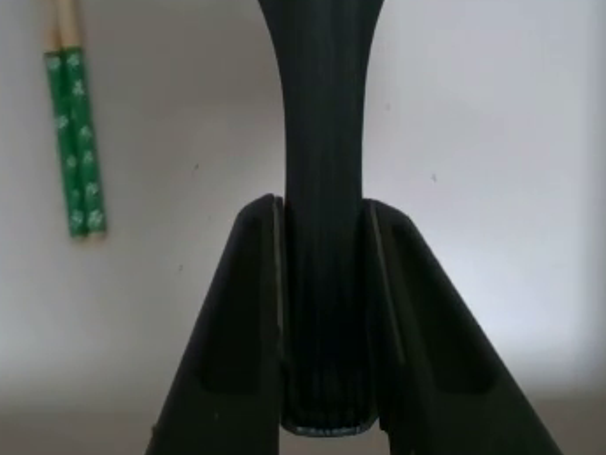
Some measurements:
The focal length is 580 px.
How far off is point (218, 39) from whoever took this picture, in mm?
I'd estimate 228 mm.

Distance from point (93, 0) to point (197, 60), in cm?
Close to 4.7 cm.

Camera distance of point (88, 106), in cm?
It's 23.0 cm away.

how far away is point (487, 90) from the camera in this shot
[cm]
It's roughly 23.6 cm from the lens.

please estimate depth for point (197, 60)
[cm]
22.9 cm, roughly.

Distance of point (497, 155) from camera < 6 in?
Nope.

